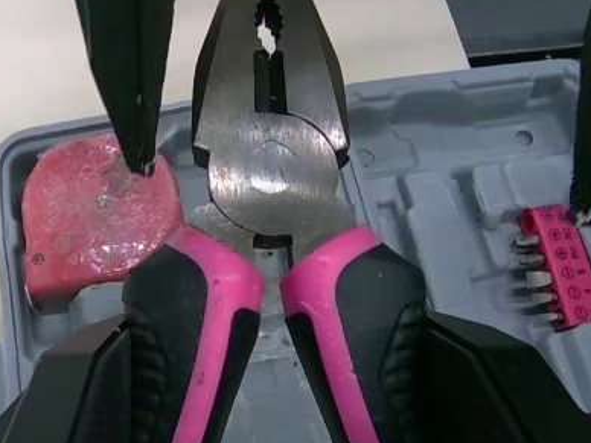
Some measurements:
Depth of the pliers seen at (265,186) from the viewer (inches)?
4.2 in
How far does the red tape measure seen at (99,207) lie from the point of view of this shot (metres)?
0.217 m
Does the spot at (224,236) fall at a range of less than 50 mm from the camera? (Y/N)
N
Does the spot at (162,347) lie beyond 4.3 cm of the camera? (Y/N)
Y
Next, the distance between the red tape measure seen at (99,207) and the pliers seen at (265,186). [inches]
5.1 in
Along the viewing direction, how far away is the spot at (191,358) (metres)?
0.086 m
